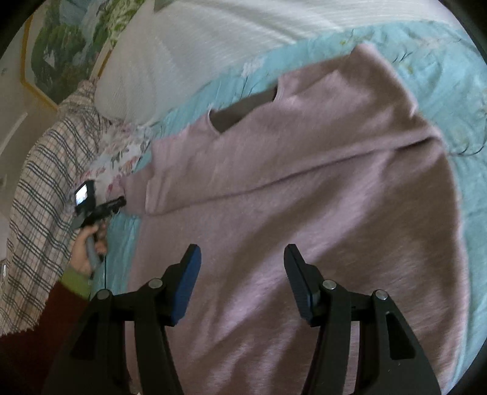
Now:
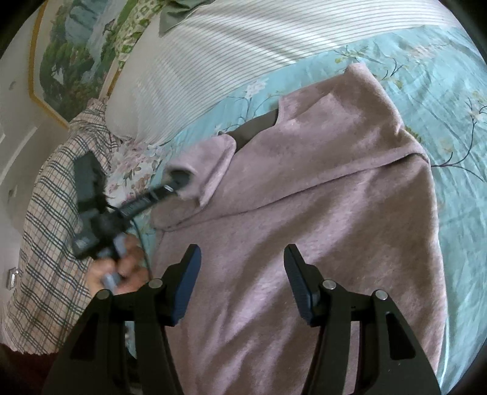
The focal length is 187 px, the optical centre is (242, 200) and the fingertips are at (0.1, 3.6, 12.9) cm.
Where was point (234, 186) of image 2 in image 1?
[225, 166]
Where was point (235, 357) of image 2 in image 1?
[226, 361]
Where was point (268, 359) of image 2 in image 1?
[264, 366]
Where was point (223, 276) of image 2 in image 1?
[212, 267]
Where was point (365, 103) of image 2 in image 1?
[375, 82]
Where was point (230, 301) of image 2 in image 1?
[220, 297]
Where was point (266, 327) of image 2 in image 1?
[262, 328]
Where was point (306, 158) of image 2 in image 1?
[309, 137]
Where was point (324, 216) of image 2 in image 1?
[332, 201]
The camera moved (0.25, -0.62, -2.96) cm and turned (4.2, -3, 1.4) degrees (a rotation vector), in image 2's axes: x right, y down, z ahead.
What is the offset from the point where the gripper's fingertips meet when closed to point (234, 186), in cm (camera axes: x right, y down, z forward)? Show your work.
Match in image 1: (225, 166)
Lens distortion: small
Without the rotation = (225, 166) rotated by (-4.2, 3, -1.4) degrees = (234, 180)
Shift in y = 180 - 186 = -6 px, too small to triangulate
Depth by eye ≈ 25.8 cm
Right of the camera = (x - centre x) · depth / focal length = (234 - 242) · 25.8 / 187 = -1.1 cm
Down from the camera = (y - centre y) · depth / focal length = (186 - 200) · 25.8 / 187 = -1.9 cm
From the fingertips = (right, down, depth) - fingertips = (-1.1, -1.9, 25.8) - (0.1, 3.6, 12.9) = (-1.2, -5.5, 12.9) cm
Between the fingers? no
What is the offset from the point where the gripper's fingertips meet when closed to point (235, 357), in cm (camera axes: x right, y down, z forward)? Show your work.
Match in image 1: (226, 361)
Lens distortion: large, but it mostly cancels out here
Without the rotation = (226, 361) rotated by (-4.2, 3, -1.4) degrees = (239, 386)
Shift in y = 386 - 357 = 29 px
Pixels from centre = 386 - 200 = 186 px
Depth = (focal length · move down - pixels from centre · move ahead) / shift = (187 · (-0.62) - 186 · (-2.96)) / 29 = (-115.94 - (-550.56)) / 29 = 434.62 / 29 = 15.0 cm
Right of the camera ≈ -0.7 cm
Down from the camera ≈ 17.2 cm
From the fingertips = (right, down, depth) - fingertips = (-0.7, 17.2, 15.0) - (0.1, 3.6, 12.9) = (-0.8, 13.6, 2.1) cm
Between the fingers? no
